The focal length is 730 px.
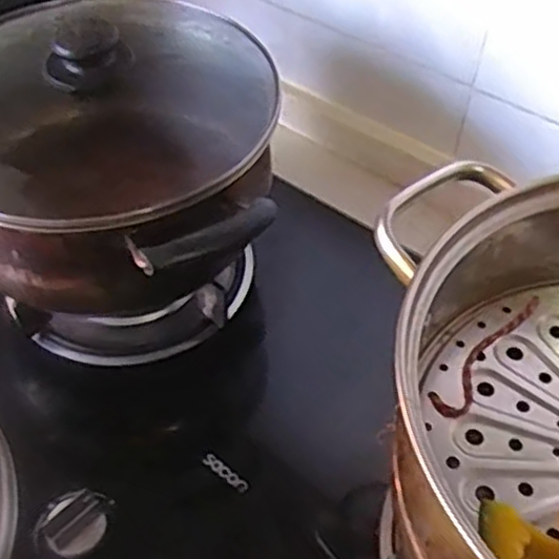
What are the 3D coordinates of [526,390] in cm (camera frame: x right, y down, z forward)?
(12.9, 5.8, 39.7)

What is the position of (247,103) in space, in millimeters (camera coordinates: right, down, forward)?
(-24, -127, 531)

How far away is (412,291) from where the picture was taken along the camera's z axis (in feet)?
1.122

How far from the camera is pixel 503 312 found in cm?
42.8

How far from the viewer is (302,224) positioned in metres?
0.671

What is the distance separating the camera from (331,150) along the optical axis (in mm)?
724

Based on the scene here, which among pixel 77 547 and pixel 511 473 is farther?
pixel 77 547

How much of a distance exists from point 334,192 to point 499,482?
43.1 cm

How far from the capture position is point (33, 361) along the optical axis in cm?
63.7

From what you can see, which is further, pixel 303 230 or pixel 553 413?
pixel 303 230

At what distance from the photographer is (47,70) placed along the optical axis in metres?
0.477

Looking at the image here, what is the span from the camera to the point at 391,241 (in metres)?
0.391

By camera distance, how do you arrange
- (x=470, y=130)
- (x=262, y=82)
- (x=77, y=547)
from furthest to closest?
(x=470, y=130), (x=262, y=82), (x=77, y=547)

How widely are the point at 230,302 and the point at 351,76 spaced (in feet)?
1.028

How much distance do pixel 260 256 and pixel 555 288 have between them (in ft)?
0.941

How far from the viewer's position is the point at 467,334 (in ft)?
1.363

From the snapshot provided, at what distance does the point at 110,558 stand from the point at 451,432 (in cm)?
42.6

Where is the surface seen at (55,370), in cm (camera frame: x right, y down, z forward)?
(-20.2, 8.2, 64.4)

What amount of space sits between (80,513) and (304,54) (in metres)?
0.498

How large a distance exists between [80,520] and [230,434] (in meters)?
0.263

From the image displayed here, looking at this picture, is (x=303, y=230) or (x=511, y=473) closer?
(x=511, y=473)

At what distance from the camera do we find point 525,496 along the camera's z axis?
1.180 feet

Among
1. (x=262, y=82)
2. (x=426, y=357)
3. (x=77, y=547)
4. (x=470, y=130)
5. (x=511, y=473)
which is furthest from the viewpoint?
(x=470, y=130)
